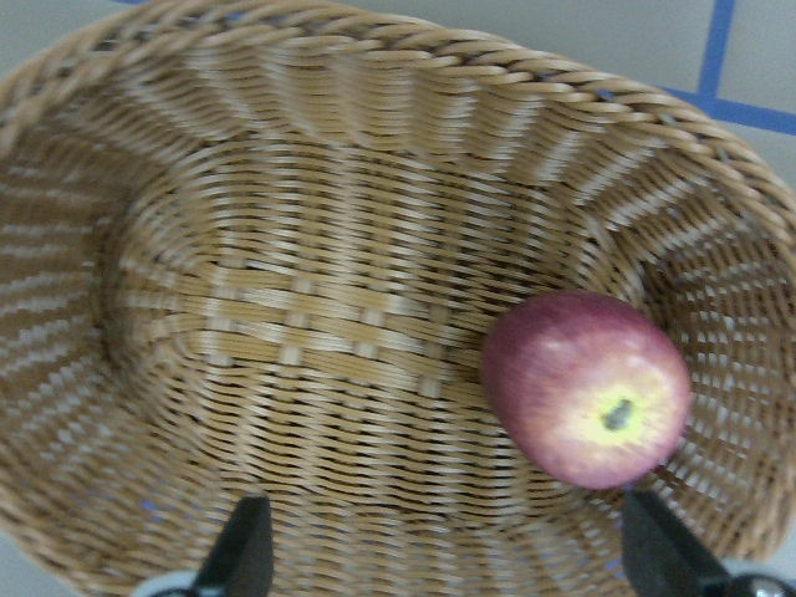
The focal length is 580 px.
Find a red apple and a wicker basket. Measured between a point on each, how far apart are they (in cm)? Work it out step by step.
Red apple: pixel (587, 384), depth ≈ 21.1 cm
Wicker basket: pixel (277, 210), depth ≈ 25.7 cm
Gap across the image ≈ 14.2 cm
Depth gap = 25.7 - 21.1 = 4.6 cm
Distance = sqrt(gap across the image^2 + depth gap^2) = sqrt(14.2^2 + 4.6^2) = 14.9 cm
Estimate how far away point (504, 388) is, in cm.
22.7
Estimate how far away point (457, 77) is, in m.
0.20
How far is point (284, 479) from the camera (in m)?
0.27
